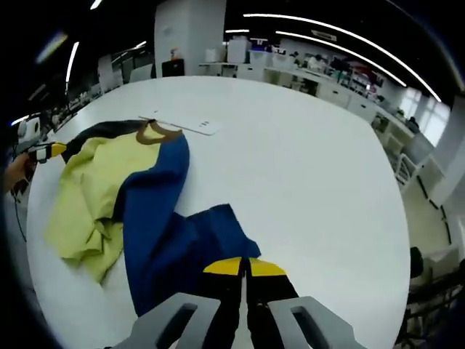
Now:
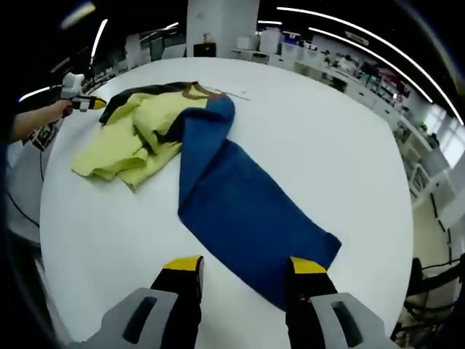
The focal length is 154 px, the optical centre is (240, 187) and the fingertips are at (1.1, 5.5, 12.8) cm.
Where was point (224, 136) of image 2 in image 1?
[173, 205]
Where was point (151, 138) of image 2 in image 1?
[97, 224]
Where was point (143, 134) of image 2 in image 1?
[92, 213]
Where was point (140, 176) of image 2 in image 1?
[100, 267]
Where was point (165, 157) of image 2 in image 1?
[118, 244]
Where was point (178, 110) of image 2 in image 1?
[120, 180]
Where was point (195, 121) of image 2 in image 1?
[139, 193]
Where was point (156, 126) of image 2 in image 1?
[98, 211]
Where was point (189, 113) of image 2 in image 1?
[133, 183]
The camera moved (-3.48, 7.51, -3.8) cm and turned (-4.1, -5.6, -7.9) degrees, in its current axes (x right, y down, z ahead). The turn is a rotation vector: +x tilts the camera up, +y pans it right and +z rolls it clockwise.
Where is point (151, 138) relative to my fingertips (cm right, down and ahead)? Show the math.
Match in image 1: (97, 224)
Lens distortion: too large to triangulate
Estimated depth ~ 17.0 cm
Right of the camera ~ -11.7 cm
Down from the camera ~ -6.4 cm
Offset = (right, down, depth) - fingertips = (-11.7, -6.4, 17.0) - (1.1, 5.5, 12.8) = (-12.8, -11.9, 4.2) cm
Between the fingers? no
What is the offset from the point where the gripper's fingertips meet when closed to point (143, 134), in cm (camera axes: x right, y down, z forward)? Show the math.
Match in image 1: (92, 213)
Lens distortion: too large to triangulate
Estimated depth ~ 17.6 cm
Right of the camera ~ -13.7 cm
Down from the camera ~ -7.5 cm
Offset = (right, down, depth) - fingertips = (-13.7, -7.5, 17.6) - (1.1, 5.5, 12.8) = (-14.8, -13.0, 4.8) cm
Between the fingers? no
